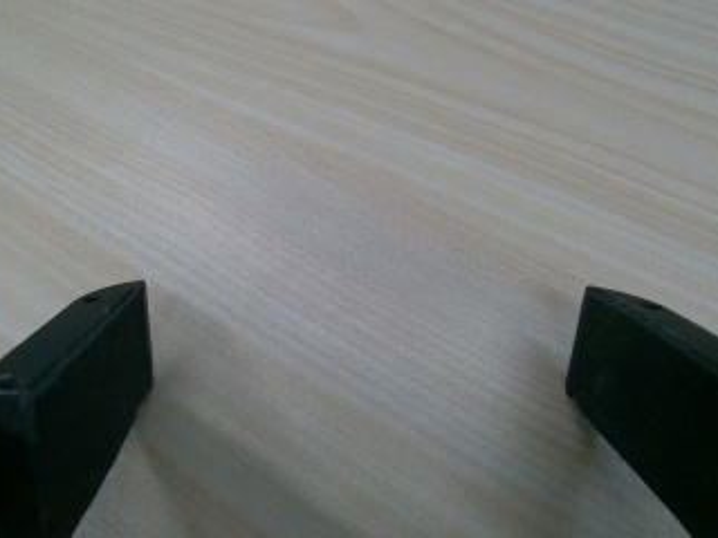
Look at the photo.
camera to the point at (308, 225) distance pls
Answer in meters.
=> 0.119m
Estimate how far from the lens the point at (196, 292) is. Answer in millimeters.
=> 108mm
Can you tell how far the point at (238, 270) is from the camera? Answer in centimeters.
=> 11.2cm
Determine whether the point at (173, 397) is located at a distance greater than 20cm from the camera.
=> no
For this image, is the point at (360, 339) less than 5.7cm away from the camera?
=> no
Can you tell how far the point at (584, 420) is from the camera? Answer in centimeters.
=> 10.3cm
